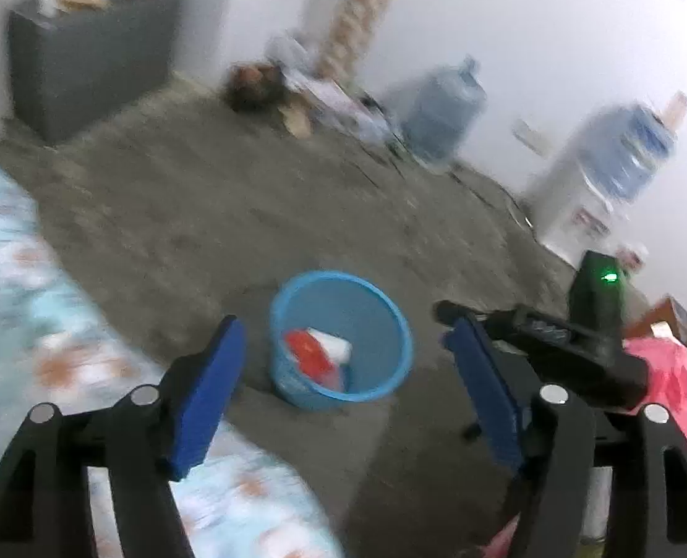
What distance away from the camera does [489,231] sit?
4.574ft

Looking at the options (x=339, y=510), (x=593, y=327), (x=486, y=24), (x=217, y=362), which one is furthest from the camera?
(x=486, y=24)

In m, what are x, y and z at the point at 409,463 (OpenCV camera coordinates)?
(0.144, 0.421, 0.777)

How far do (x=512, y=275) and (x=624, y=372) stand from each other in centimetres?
116.7

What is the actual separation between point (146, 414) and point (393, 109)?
1.687 m

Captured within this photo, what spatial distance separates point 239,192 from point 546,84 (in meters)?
1.260

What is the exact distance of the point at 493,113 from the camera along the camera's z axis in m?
1.413

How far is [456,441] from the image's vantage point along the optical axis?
2.769 feet

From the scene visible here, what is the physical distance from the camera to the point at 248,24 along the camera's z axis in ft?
3.874

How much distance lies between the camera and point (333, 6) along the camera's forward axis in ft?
4.437

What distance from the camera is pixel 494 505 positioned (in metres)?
0.766

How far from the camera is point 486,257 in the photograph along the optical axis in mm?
1288

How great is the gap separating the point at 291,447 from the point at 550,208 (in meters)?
1.381

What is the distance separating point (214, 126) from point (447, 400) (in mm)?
1110

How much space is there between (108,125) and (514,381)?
4.307 ft

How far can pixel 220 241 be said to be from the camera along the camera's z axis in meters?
0.927

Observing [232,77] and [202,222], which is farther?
[232,77]

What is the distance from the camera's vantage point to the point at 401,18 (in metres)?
1.271

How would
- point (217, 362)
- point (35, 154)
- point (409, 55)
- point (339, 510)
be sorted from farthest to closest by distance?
point (409, 55)
point (35, 154)
point (339, 510)
point (217, 362)

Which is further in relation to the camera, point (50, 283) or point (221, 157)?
point (221, 157)

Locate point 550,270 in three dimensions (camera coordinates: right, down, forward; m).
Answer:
(0.843, -0.011, 1.395)

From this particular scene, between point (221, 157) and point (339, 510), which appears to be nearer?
point (339, 510)

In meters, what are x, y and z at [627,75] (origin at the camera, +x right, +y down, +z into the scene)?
(1.148, -0.767, 1.037)
